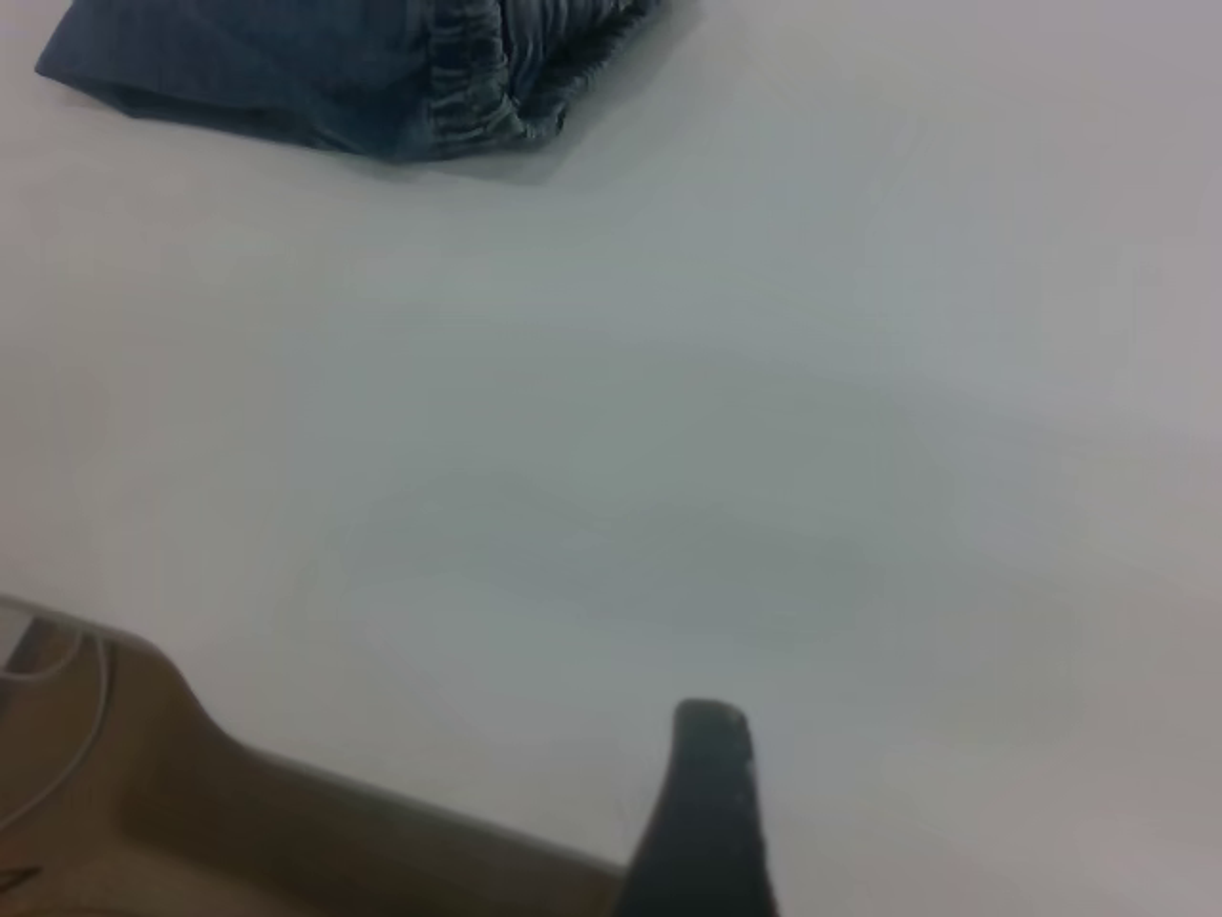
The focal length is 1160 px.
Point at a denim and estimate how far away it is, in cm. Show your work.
Position in the image: (401, 81)
Endpoints: (58, 80), (590, 80)
Apparent span = 590 - 58 = 532 px
Actual span ~ 27.6 cm
Distance from the camera = focal length * actual span / apparent span = 1160 * 27.6 / 532 = 60.2 cm
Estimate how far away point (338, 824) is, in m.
0.423
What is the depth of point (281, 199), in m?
0.557
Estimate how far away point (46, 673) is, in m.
0.450
